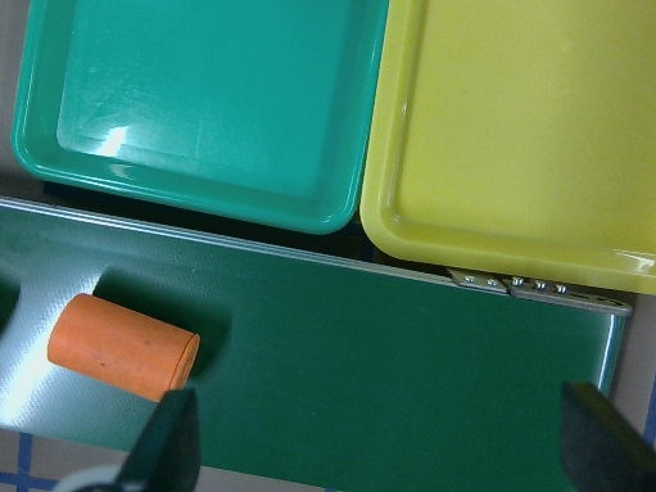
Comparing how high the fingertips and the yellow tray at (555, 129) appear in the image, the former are lower.
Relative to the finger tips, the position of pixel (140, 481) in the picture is lower.
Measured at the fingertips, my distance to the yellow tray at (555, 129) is 0.330 m.
